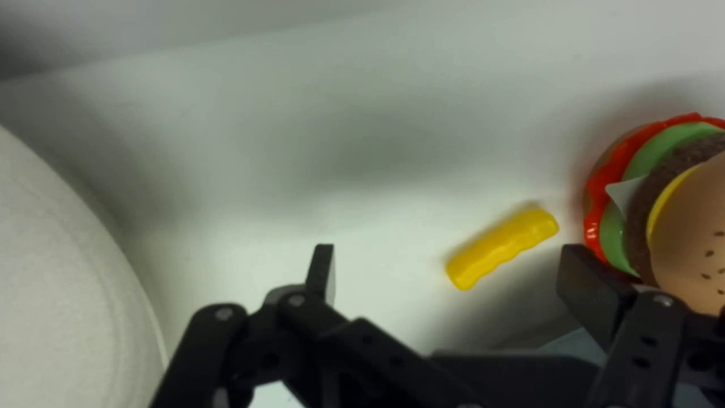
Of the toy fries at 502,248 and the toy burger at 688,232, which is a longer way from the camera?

toy fries

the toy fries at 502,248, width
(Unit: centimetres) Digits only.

1.5

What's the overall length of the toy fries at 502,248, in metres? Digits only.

0.053

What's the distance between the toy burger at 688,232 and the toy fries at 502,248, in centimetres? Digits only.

6.8

